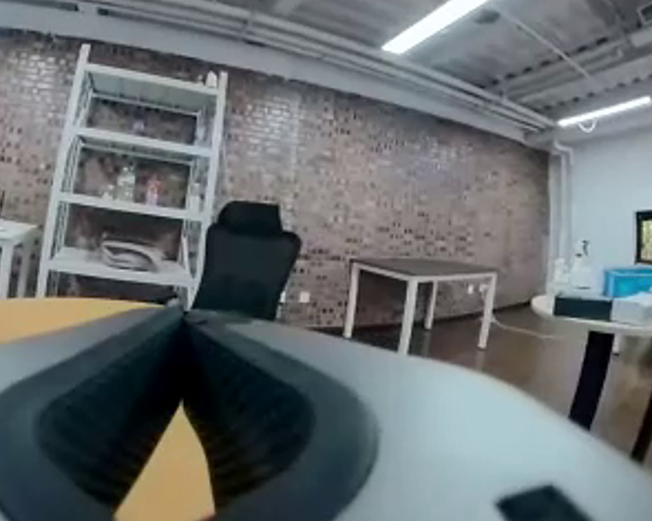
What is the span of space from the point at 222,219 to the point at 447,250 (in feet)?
10.053

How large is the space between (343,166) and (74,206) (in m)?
2.402

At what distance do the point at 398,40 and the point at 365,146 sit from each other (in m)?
1.246

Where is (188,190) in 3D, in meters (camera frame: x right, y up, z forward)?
(-1.040, 0.510, 2.429)

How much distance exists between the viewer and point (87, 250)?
2023 millimetres

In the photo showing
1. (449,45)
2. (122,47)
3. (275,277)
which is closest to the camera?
(275,277)

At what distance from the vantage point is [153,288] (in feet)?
7.961

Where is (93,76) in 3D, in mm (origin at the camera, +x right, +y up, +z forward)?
(-1410, 1118, 1515)

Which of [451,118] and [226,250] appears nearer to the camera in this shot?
[226,250]

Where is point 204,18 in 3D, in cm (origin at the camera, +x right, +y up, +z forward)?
(-79.7, 179.6, 195.2)

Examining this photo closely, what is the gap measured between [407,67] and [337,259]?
1.875 m

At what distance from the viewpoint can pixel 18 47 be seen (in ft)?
4.834

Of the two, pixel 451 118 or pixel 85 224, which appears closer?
pixel 85 224

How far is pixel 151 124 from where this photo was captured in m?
2.191

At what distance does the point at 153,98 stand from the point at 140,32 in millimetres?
729

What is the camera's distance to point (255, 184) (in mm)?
2730

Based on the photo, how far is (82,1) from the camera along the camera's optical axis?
1.475 metres

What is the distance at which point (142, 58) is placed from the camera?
6.781 ft

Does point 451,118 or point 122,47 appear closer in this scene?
point 122,47

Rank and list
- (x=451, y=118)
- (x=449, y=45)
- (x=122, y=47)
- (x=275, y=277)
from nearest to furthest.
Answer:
1. (x=275, y=277)
2. (x=122, y=47)
3. (x=449, y=45)
4. (x=451, y=118)

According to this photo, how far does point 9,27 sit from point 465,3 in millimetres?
3404

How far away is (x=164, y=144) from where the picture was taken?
1725 millimetres

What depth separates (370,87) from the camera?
3.240 m
